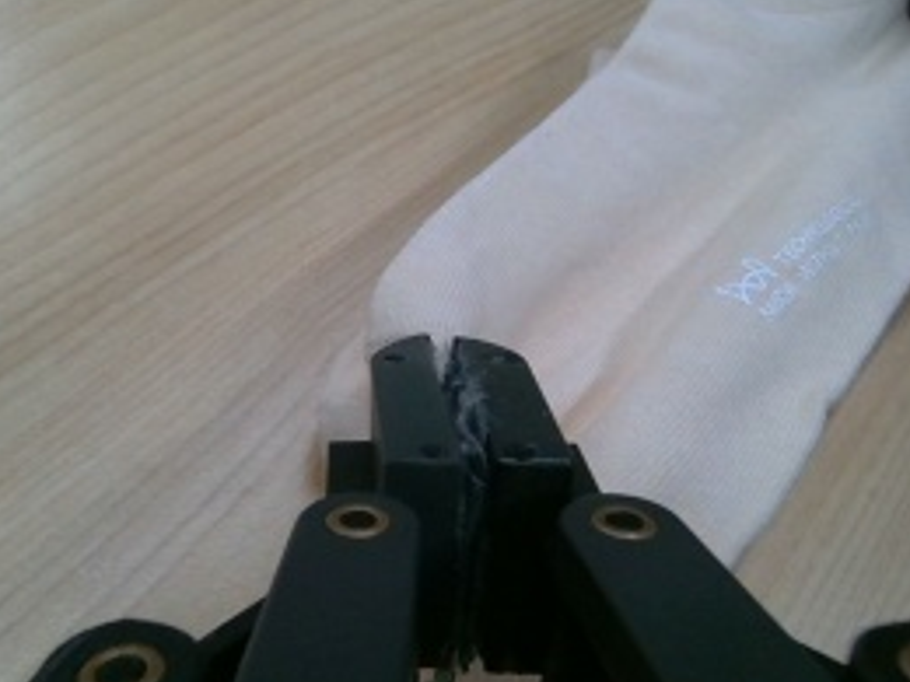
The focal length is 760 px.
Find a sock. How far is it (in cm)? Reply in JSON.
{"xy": [691, 243], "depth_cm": 15.7}
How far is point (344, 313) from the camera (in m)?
0.155
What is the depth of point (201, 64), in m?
0.184
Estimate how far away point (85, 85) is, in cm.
17.4
